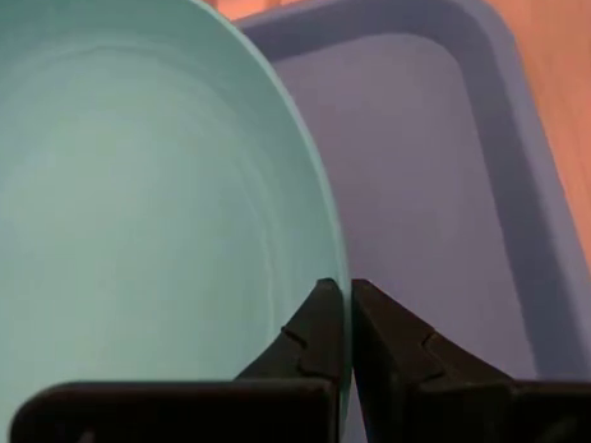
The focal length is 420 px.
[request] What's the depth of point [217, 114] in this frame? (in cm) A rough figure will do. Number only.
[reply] 14
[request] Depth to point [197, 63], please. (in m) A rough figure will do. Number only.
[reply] 0.14
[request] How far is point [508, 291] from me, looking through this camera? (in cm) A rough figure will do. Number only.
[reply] 17
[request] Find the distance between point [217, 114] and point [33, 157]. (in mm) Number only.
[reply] 83
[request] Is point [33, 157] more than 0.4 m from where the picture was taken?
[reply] No.
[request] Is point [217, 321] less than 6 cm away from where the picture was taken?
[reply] No.
